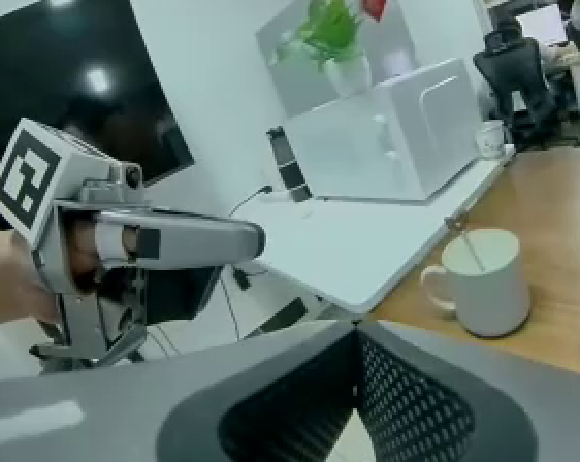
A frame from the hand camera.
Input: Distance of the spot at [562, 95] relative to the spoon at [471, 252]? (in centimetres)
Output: 269
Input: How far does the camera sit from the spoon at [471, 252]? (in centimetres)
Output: 29
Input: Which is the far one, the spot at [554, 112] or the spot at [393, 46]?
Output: spot at [554, 112]
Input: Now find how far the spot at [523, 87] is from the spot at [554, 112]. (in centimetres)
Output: 35
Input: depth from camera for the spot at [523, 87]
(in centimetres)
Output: 173
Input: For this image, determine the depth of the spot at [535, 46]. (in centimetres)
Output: 144
